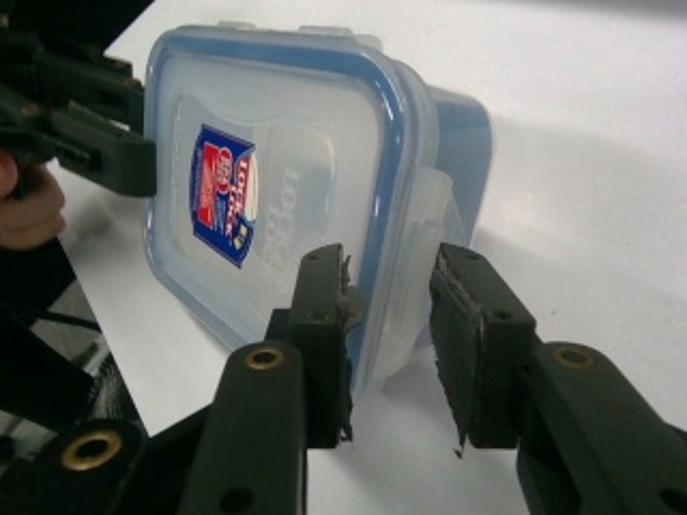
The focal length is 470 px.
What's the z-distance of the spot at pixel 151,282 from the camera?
9.6 inches from the camera.
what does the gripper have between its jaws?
the edge of a plastic food container
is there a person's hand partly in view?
yes, at the left edge
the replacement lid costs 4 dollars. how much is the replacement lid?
the replacement lid is 4 dollars.
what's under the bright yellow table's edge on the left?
the table is actually white, not yellow, and there's a dark cable and some floor visible past its edge.
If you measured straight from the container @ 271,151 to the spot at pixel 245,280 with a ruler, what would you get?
1.9 inches or so.
